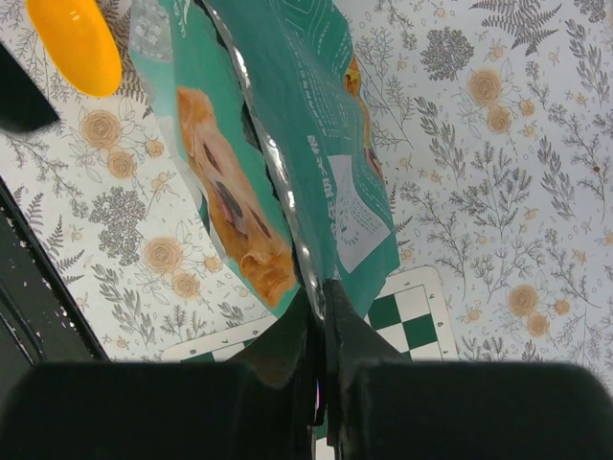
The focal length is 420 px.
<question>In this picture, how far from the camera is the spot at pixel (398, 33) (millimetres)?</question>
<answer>Around 458mm.</answer>
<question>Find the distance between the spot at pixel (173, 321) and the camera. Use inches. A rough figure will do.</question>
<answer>19in, roughly.</answer>
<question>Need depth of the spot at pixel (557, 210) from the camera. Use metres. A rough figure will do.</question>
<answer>About 0.49m from the camera.</answer>
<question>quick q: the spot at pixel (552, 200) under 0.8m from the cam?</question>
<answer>yes</answer>
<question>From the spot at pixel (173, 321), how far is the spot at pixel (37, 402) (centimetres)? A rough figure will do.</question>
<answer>Just about 47cm.</answer>
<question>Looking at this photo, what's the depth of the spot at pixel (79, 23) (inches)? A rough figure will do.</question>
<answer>16in or so.</answer>
